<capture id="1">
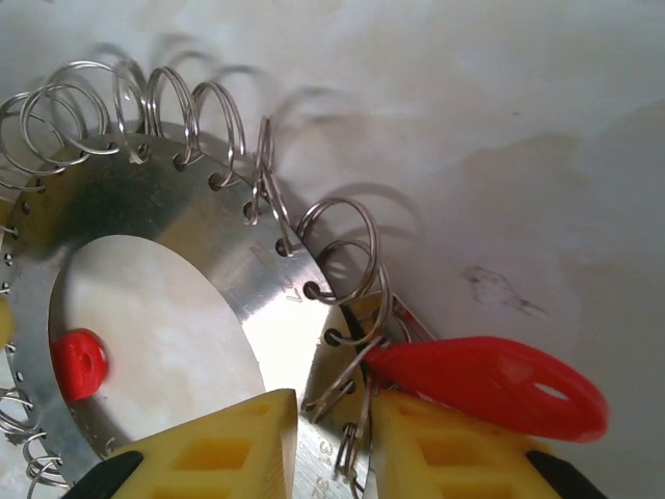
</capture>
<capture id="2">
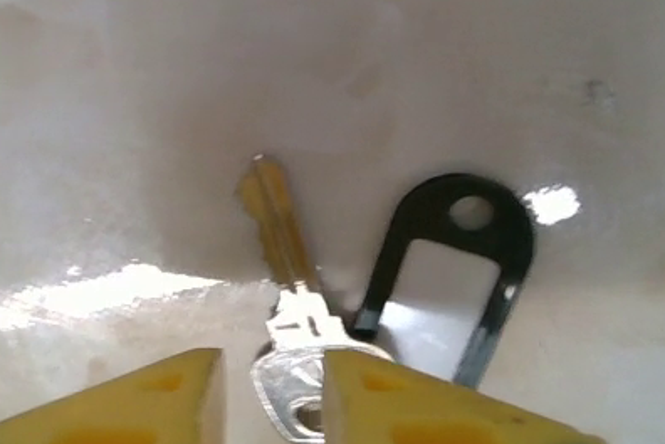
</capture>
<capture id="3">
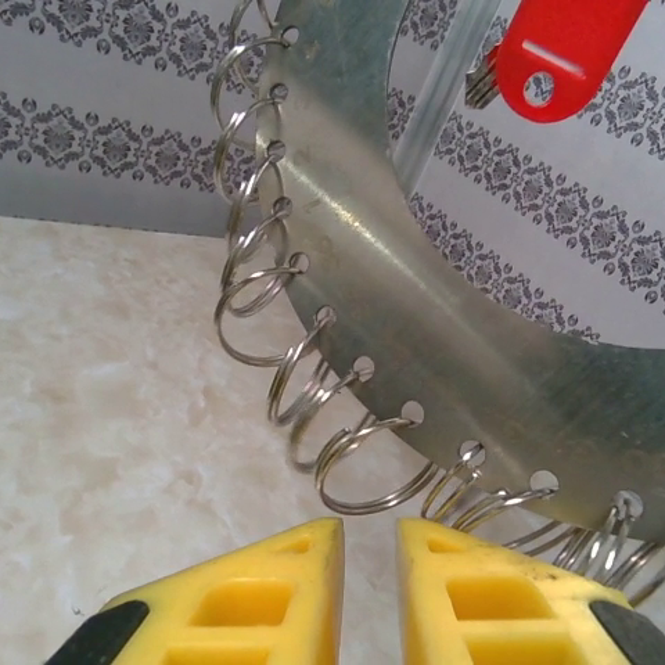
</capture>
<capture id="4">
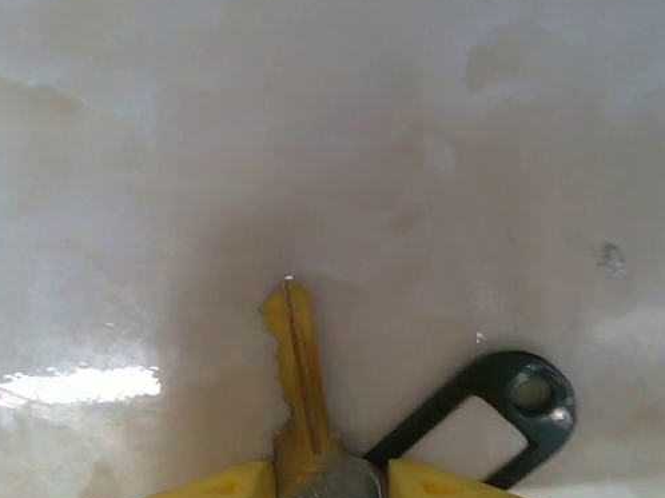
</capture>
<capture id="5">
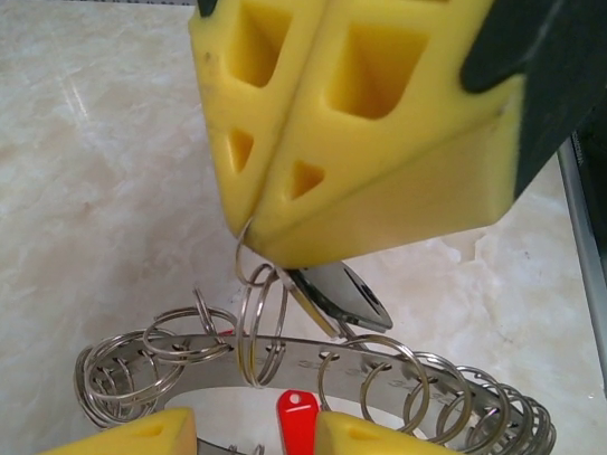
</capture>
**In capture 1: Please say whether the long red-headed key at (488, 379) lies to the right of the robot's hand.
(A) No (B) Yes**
B

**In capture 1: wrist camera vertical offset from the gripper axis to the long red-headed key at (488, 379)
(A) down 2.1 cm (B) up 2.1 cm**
B

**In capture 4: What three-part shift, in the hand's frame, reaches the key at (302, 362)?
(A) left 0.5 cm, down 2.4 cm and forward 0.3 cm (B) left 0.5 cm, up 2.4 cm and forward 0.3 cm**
B

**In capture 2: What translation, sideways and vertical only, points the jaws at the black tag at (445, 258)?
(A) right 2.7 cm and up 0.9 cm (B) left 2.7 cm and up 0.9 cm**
A

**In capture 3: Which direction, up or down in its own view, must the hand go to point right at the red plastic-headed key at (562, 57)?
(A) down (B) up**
B

